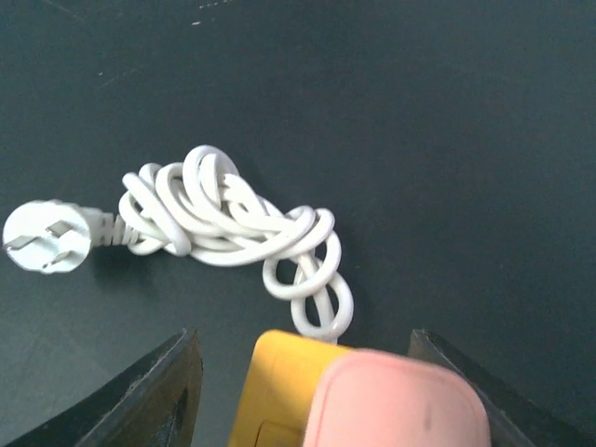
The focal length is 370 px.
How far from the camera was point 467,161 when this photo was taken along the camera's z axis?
0.241 meters

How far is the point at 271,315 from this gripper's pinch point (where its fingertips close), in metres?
0.098

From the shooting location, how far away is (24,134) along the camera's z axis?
9.22 inches

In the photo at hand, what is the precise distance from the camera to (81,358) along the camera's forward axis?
178 mm

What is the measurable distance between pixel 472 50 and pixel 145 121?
257 millimetres

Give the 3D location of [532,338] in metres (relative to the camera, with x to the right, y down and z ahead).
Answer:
(0.127, 0.061, 0.192)

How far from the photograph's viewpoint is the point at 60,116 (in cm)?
24.2

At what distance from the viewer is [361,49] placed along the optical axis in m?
0.284

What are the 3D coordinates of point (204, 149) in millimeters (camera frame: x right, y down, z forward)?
(-46, -39, 188)

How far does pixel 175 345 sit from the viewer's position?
0.082 metres

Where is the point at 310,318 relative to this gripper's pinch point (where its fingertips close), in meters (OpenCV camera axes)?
(0.006, 0.016, 0.096)

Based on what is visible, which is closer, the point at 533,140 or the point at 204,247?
the point at 204,247

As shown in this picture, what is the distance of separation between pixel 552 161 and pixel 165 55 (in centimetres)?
28.6

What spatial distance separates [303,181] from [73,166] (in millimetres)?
144

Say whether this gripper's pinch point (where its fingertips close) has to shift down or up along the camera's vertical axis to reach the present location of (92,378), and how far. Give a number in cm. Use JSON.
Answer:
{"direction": "down", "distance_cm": 4.1}

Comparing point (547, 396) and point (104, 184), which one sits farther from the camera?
point (104, 184)

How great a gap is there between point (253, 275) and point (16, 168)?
16.4 centimetres

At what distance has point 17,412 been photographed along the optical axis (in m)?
0.166

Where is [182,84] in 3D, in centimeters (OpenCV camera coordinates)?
(-8.0, -10.0, 25.9)

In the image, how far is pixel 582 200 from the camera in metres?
0.232

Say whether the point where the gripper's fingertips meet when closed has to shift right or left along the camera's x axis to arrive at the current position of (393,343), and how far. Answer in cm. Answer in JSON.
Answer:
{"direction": "right", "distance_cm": 4.8}

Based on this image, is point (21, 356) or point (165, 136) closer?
point (21, 356)

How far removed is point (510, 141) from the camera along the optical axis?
251 mm

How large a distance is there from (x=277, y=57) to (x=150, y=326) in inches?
8.26

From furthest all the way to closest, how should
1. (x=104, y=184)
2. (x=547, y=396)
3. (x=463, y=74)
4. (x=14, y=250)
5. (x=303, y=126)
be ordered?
(x=463, y=74) > (x=303, y=126) > (x=104, y=184) > (x=547, y=396) > (x=14, y=250)

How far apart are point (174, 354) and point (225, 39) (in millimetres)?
269

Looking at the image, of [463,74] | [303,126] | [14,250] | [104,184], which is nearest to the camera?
[14,250]
